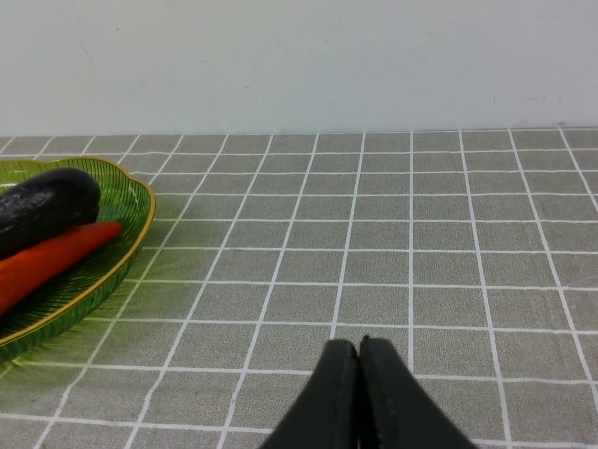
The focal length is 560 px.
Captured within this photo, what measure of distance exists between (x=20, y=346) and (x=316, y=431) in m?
0.304

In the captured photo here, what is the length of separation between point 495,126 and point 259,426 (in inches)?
15.00

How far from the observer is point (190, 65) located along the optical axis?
55.6 cm

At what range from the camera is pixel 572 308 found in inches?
12.96

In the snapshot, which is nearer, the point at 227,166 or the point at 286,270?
the point at 286,270

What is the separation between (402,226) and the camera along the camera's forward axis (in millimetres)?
423

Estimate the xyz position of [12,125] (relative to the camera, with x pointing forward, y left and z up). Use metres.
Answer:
(0.631, 0.304, 0.105)

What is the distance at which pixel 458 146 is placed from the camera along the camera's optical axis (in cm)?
51.9

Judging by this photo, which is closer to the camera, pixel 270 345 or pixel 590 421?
pixel 590 421

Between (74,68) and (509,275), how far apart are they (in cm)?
45.9

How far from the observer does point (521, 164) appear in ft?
1.562

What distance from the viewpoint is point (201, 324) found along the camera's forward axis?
362 mm

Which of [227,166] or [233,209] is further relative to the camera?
[227,166]

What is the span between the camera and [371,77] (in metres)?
0.532

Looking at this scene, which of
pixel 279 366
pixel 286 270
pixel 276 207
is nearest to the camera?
pixel 279 366

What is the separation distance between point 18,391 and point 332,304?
0.190 meters

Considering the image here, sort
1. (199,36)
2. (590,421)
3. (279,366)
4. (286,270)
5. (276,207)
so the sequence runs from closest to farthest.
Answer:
(590,421), (279,366), (286,270), (276,207), (199,36)

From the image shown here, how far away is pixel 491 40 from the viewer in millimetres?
493

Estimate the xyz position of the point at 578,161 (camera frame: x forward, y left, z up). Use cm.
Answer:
(46.8, -23.8, 5.3)

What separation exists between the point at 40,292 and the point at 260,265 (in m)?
0.151

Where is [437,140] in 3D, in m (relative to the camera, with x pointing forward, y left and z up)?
(0.535, -0.133, 0.081)

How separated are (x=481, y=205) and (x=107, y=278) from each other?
276 millimetres

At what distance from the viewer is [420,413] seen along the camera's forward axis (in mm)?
83
